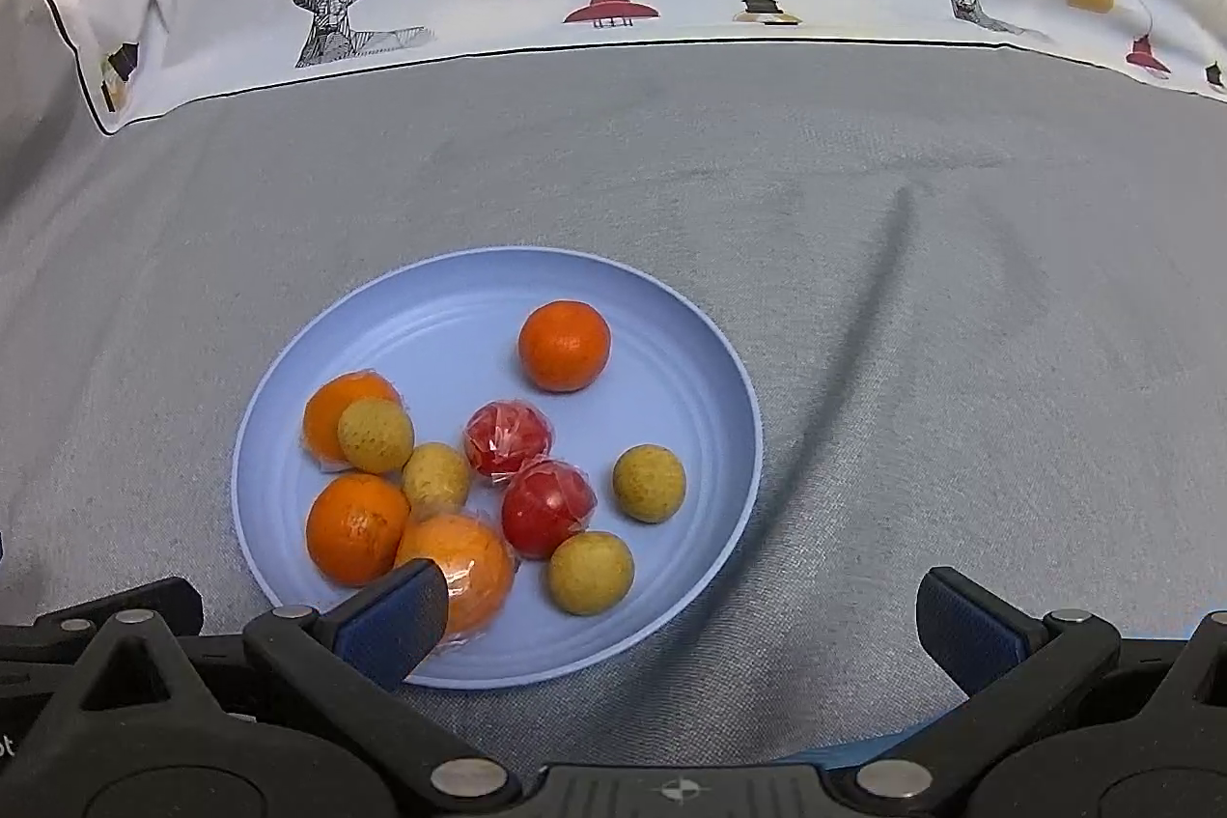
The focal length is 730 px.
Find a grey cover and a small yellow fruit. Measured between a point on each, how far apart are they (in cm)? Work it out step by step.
Grey cover: at (1063, 333), depth ≈ 33.8 cm
Small yellow fruit: at (591, 569), depth ≈ 22.3 cm
Offset in the image plane ≈ 24.2 cm
Depth offset = 33.8 - 22.3 = 11.5 cm
Distance = sqrt(offset in the image plane^2 + depth offset^2) = sqrt(24.2^2 + 11.5^2) = 26.8 cm
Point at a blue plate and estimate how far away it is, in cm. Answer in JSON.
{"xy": [435, 324], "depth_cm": 31.1}
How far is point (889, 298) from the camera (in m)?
0.345
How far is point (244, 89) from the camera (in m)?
0.482
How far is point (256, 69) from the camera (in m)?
0.502
